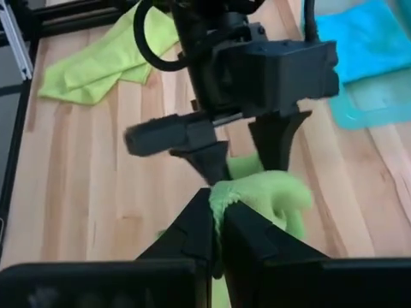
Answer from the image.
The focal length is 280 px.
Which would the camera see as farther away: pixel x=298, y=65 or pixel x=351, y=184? Pixel x=351, y=184
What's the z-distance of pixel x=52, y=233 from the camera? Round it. 42 centimeters
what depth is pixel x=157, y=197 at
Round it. 43 centimeters
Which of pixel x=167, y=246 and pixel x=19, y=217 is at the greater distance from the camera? Pixel x=19, y=217
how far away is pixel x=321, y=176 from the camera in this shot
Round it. 41 centimeters
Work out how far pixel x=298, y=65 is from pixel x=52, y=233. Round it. 43 centimeters
